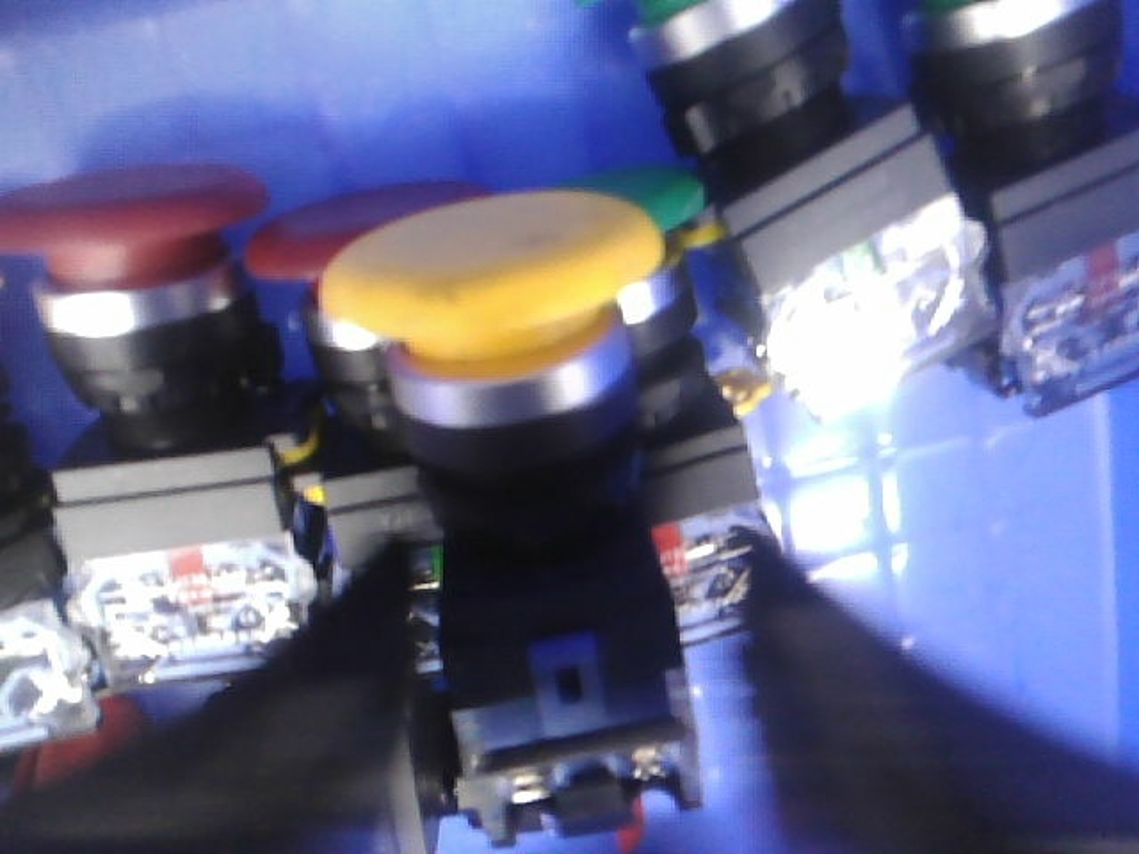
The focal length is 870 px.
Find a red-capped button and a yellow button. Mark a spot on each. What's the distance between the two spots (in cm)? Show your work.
Red-capped button: at (116, 230), depth ≈ 11.3 cm
Yellow button: at (495, 280), depth ≈ 8.6 cm
Difference in the image plane ≈ 5.1 cm
Depth difference = 11.3 - 8.6 = 2.7 cm
Distance = √(difference in the image plane² + depth difference²) = √(5.1² + 2.7²) = 5.8 cm
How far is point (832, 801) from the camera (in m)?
0.07
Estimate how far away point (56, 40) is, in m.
0.14
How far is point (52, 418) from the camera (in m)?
0.16
